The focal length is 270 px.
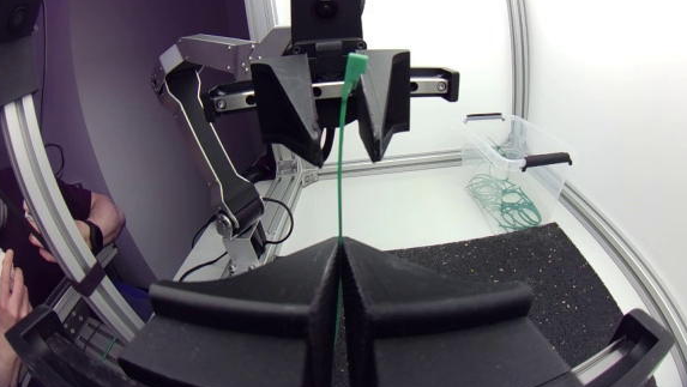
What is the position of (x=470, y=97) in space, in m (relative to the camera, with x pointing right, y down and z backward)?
(0.378, -0.278, -0.709)

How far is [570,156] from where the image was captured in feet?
1.197

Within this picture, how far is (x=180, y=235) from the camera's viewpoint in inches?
61.94

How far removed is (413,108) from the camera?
74.1cm

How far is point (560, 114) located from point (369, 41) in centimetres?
55.9

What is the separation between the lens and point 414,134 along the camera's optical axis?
2.557 ft

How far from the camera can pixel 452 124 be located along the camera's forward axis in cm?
75.3

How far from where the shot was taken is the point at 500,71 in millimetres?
659

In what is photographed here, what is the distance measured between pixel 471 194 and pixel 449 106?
0.282 metres

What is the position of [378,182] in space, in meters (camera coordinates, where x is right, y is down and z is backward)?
(0.097, -0.030, -0.759)

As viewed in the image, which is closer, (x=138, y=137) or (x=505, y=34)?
(x=505, y=34)

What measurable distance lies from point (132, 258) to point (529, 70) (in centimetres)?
204.4

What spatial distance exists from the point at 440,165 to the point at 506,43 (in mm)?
440

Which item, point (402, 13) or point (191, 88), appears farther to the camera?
point (402, 13)

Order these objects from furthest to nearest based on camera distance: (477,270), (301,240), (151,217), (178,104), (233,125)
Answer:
(233,125)
(151,217)
(301,240)
(477,270)
(178,104)

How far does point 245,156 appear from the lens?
2696mm

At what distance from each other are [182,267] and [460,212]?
2.093 feet

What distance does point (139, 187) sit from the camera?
1235mm

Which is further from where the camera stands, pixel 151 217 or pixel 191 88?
pixel 151 217

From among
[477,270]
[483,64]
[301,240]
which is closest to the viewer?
[477,270]

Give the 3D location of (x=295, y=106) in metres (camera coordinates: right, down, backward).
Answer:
(-0.024, -0.044, -0.131)

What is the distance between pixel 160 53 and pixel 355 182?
159.0 centimetres

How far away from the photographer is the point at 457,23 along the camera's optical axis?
606 millimetres
